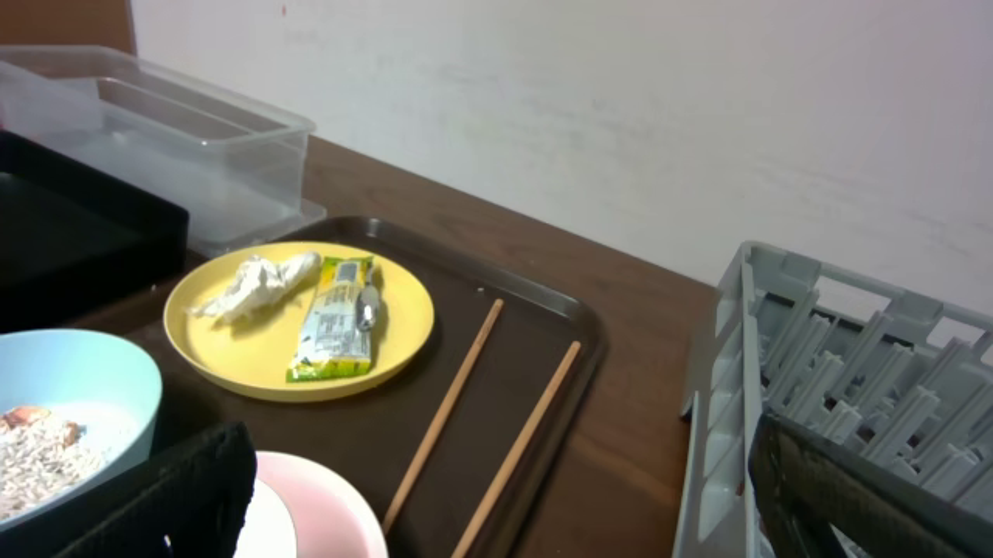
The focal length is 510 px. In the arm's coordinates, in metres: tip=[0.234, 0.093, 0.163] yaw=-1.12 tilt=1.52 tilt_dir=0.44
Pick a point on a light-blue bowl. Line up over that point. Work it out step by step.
Light-blue bowl: pixel (81, 372)
Spot straight below the gripper: below the picture
Gap right in the picture ≈ -0.205 m
Gap up in the picture ≈ 0.145 m
Picture right, in the arm's axes = (cos(yaw), sin(yaw)) = (cos(-1.12), sin(-1.12)) = (0.436, -0.900)
Picture up, in the arm's axes = (-sin(yaw), cos(yaw)) = (0.900, 0.436)
Move = gap right × picture right + gap up × picture up = -0.205 × (0.436, -0.900) + 0.145 × (0.900, 0.436) = (0.041, 0.248) m
Target = tip + move = (0.234, 0.093) + (0.041, 0.248) = (0.275, 0.341) m
Distance to move = √(0.041² + 0.248²) = 0.251 m
Lined up already (within 0.02 m)? 0.251 ≥ 0.02, so no
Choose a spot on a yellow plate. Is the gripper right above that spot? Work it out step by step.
Yellow plate: pixel (239, 354)
Spot straight below the gripper: below the picture
Gap right in the picture ≈ -0.148 m
Gap up in the picture ≈ 0.205 m
Picture right, in the arm's axes = (cos(yaw), sin(yaw)) = (cos(-1.12), sin(-1.12)) = (0.436, -0.900)
Picture up, in the arm's axes = (-sin(yaw), cos(yaw)) = (0.900, 0.436)
Move = gap right × picture right + gap up × picture up = -0.148 × (0.436, -0.900) + 0.205 × (0.900, 0.436) = (0.120, 0.223) m
Target = tip + move = (0.234, 0.093) + (0.120, 0.223) = (0.354, 0.316) m
Distance to move = √(0.120² + 0.223²) = 0.253 m
Lined up (within 0.02 m)? 0.253 ≥ 0.02, so no
